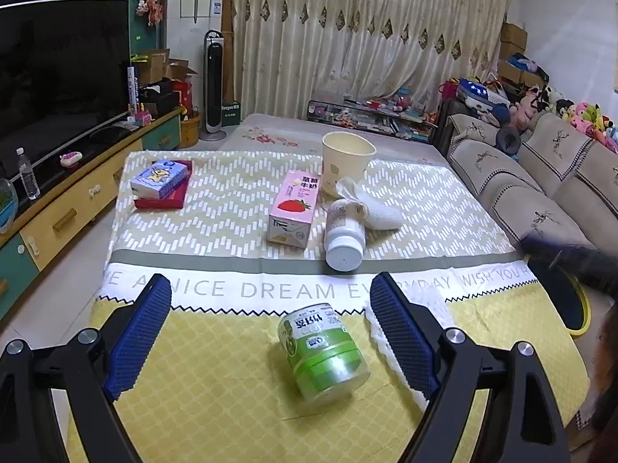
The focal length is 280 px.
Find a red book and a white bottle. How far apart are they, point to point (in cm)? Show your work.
Red book: pixel (173, 201), depth ≈ 36.1 cm
White bottle: pixel (344, 240), depth ≈ 28.0 cm
Difference across the image ≈ 20.7 cm
Depth difference = 36.1 − 28.0 = 8.1 cm
Straight-line distance = √(difference across the image² + depth difference²) = √(20.7² + 8.1²) = 22.2 cm
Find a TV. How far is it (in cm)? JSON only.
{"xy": [59, 68], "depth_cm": 107.0}
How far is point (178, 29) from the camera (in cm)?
200.2
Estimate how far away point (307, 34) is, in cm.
238.7
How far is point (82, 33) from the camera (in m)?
1.130
